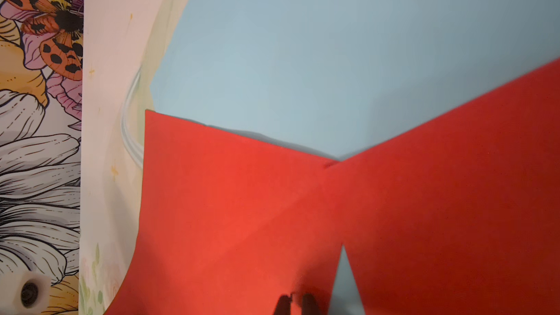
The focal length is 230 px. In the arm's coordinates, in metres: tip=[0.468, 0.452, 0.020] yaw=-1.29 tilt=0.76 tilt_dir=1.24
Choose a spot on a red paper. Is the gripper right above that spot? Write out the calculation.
Red paper: pixel (478, 217)
Spot straight below the gripper: (297, 302)
Error right in the image ~ 0.057 m
Error up in the image ~ 0.041 m
Image right, in the arm's axes = (cos(yaw), sin(yaw)) = (cos(-1.29), sin(-1.29)) = (0.277, -0.961)
Image up, in the arm's axes = (-sin(yaw), cos(yaw)) = (0.961, 0.277)
Move = error right * image right + error up * image up = 0.057 * (0.277, -0.961) + 0.041 * (0.961, 0.277) = (0.055, -0.043) m
New position = tip + move = (0.468, 0.452) + (0.055, -0.043) = (0.523, 0.409) m
Distance to move = sqrt(0.055**2 + (-0.043)**2) = 0.070 m
Lined up (within 0.02 m)? 0.070 >= 0.02, so no
